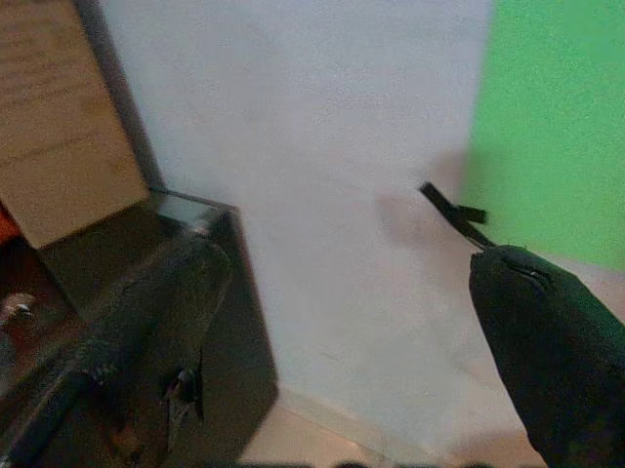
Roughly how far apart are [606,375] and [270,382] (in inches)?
33.05

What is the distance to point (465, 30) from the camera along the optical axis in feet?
1.00

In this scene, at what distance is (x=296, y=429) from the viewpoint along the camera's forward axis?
32.62 inches

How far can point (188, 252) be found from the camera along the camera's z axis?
0.286 ft

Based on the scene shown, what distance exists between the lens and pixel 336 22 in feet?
1.15

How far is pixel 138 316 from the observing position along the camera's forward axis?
0.216 feet

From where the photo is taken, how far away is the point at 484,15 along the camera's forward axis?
292 mm

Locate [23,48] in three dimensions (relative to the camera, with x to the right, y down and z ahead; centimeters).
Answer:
(-31.9, -20.2, 43.4)

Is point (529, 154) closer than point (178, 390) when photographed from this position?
No

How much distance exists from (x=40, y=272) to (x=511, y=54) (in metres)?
0.55

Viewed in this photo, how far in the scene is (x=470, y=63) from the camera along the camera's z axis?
31.6 centimetres

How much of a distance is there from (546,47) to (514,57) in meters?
0.02

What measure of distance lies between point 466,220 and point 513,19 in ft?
0.57

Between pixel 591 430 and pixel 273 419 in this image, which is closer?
pixel 591 430

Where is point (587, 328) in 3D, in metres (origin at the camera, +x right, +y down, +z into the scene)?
(0.045, 0.016, 0.066)

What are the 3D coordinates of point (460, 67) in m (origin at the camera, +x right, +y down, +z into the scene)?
(0.117, -0.134, 0.321)

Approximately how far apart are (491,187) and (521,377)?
1.038ft

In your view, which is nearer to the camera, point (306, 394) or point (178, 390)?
point (178, 390)

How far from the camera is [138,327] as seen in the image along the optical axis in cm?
6.4

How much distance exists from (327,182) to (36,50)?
358 millimetres

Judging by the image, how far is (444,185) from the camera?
1.264 feet

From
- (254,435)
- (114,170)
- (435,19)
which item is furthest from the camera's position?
(254,435)

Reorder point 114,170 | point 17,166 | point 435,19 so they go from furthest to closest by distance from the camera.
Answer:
point 114,170, point 17,166, point 435,19
